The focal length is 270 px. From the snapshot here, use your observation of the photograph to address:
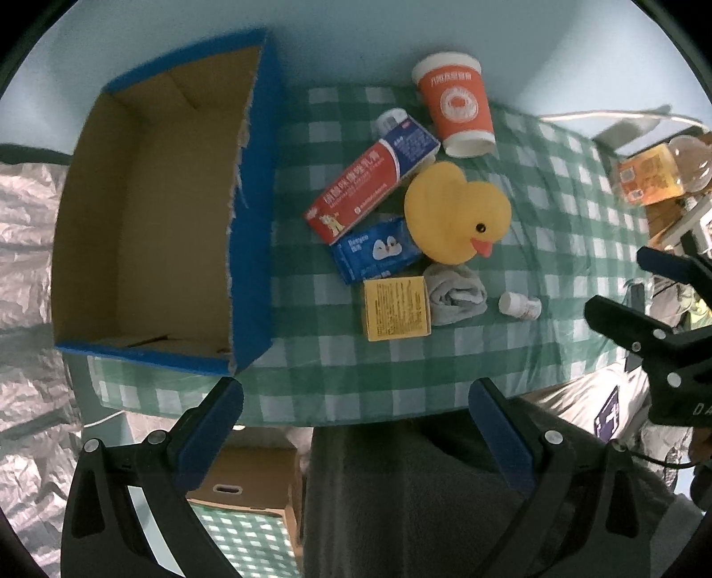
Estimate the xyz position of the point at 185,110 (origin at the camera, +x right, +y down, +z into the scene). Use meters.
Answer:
(-0.219, -0.244, 0.241)

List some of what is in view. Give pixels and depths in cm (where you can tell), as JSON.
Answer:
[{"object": "yellow duck", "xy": [459, 214]}, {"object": "blue box", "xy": [254, 187]}, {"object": "checked worktop", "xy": [556, 222], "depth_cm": 29.0}]

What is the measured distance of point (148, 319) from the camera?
0.26 m

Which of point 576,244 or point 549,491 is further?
point 576,244

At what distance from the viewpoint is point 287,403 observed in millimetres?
279

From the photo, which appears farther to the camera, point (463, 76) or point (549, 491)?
point (463, 76)

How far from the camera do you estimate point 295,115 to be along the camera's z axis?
0.882 feet

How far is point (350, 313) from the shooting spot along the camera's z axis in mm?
279

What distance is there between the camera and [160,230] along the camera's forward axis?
0.864 ft

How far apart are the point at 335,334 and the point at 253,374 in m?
0.10

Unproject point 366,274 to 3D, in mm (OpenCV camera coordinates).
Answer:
(11, -22, 251)

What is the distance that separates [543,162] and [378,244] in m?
0.29

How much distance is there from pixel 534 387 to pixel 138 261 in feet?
1.74

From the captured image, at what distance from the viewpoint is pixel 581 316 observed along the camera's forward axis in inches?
11.33

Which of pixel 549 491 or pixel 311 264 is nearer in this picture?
pixel 549 491

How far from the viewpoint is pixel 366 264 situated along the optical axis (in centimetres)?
25.0

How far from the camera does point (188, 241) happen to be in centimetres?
26.3

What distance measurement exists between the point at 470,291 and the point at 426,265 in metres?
0.05
